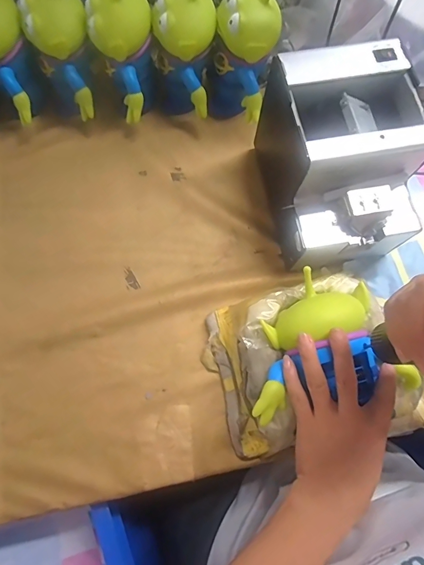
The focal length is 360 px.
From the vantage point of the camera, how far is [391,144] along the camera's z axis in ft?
1.022

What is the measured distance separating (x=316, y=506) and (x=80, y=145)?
48.5cm

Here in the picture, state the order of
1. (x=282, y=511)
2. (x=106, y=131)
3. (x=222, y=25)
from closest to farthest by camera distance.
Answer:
(x=282, y=511)
(x=222, y=25)
(x=106, y=131)

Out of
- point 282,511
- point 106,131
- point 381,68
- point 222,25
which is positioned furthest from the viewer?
point 106,131

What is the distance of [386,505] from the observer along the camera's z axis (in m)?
0.315

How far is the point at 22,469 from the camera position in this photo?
0.363 m

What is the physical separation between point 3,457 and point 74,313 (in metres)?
0.159

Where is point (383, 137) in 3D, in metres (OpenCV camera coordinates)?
(0.151, -0.128, 0.312)

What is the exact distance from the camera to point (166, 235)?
436 mm

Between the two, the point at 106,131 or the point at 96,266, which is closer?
the point at 96,266

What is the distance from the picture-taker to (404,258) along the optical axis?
0.432 m

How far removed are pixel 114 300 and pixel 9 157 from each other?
0.247 m

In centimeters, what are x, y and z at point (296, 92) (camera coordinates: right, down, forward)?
(7.9, -17.8, 33.0)

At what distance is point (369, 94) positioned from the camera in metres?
0.349

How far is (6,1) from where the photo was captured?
408 millimetres

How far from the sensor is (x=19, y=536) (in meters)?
0.428

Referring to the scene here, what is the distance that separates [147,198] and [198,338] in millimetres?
188

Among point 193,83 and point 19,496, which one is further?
point 193,83

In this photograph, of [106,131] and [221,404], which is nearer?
[221,404]

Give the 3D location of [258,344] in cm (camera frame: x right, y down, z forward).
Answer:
(4.5, 6.0, 34.6)

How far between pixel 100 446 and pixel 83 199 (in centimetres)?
28.8

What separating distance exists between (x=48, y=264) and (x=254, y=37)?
0.350 meters

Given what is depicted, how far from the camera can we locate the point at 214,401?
0.387 metres
